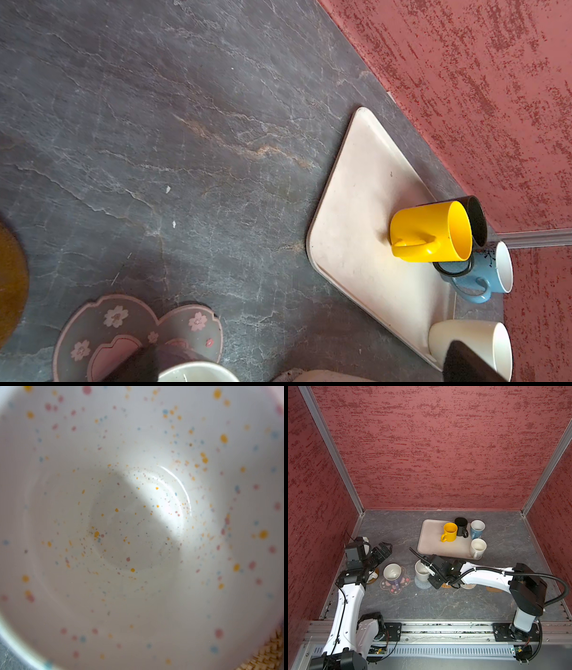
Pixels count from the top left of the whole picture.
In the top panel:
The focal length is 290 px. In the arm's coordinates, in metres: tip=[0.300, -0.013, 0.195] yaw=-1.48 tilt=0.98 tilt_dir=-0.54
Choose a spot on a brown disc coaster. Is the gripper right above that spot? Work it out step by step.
Brown disc coaster: at (3, 268)
Spot straight below the gripper: (142, 315)
Error right in the image ≈ -0.082 m
Error up in the image ≈ 0.032 m
Image right, in the arm's axes = (cos(yaw), sin(yaw)) = (cos(-1.48), sin(-1.48)) = (0.091, -0.996)
Image up, in the arm's axes = (-sin(yaw), cos(yaw)) = (0.996, 0.091)
Move = error right * image right + error up * image up = -0.082 * (0.091, -0.996) + 0.032 * (0.996, 0.091) = (0.024, 0.085) m
Target = tip + move = (0.300, -0.013) + (0.024, 0.085) = (0.324, 0.072) m
Length of the move = sqrt(0.024^2 + 0.085^2) = 0.088 m
Lined up (within 0.02 m)? 0.088 >= 0.02, so no
